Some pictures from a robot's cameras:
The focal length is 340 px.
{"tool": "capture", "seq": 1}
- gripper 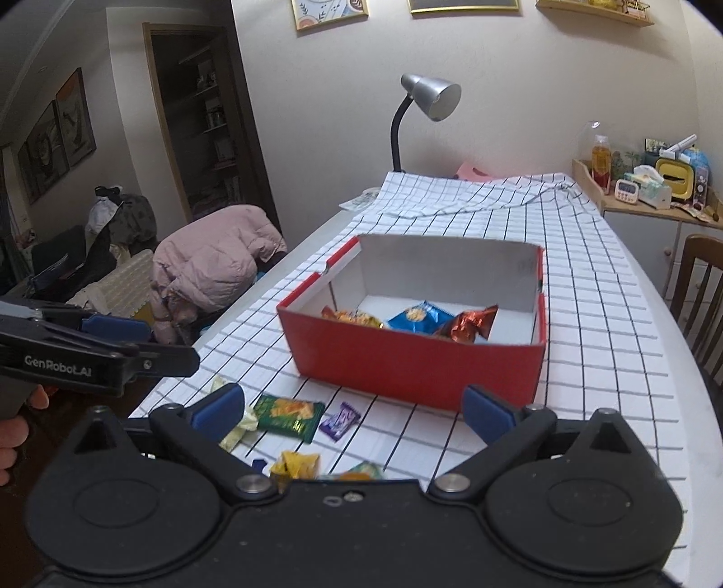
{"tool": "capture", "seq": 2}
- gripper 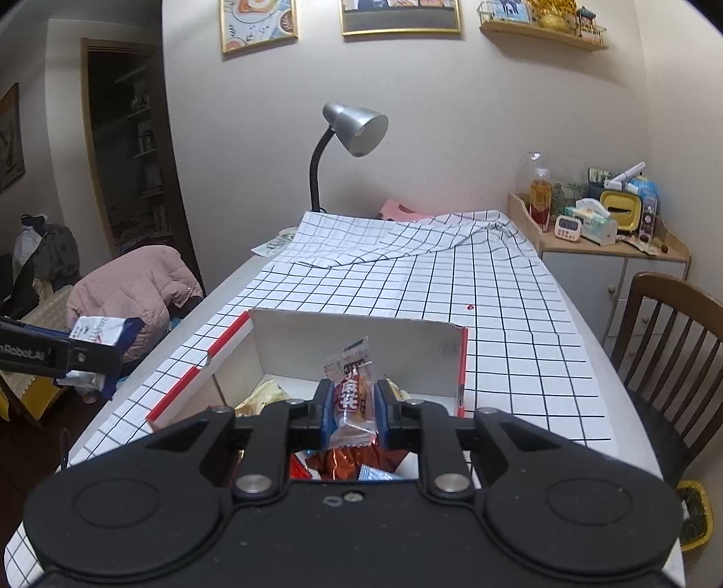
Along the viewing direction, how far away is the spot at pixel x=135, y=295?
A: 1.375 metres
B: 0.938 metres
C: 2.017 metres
B
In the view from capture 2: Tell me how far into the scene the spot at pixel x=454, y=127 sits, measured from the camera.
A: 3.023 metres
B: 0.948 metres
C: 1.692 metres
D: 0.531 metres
B
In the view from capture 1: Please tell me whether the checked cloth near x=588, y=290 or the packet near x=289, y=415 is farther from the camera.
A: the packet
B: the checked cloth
B
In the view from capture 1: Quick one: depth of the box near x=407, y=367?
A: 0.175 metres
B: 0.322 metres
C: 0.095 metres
B
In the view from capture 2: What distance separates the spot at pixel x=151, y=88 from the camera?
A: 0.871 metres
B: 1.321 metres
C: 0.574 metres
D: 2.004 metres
D
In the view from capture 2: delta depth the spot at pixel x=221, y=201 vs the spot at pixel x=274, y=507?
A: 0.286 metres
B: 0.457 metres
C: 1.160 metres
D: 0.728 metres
C
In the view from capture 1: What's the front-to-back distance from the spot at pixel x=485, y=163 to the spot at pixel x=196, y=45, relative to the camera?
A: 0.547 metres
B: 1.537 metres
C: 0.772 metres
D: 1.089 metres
D
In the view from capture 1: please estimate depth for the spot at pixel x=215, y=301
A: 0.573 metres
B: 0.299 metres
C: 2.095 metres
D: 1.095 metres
D
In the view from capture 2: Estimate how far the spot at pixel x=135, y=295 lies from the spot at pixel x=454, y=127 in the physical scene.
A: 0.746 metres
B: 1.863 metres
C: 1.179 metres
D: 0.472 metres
C
